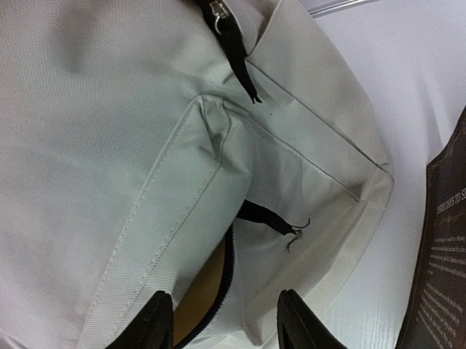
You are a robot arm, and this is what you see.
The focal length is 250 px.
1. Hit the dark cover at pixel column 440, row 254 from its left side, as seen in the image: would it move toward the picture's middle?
No.
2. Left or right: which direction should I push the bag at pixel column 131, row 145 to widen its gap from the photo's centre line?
Left.
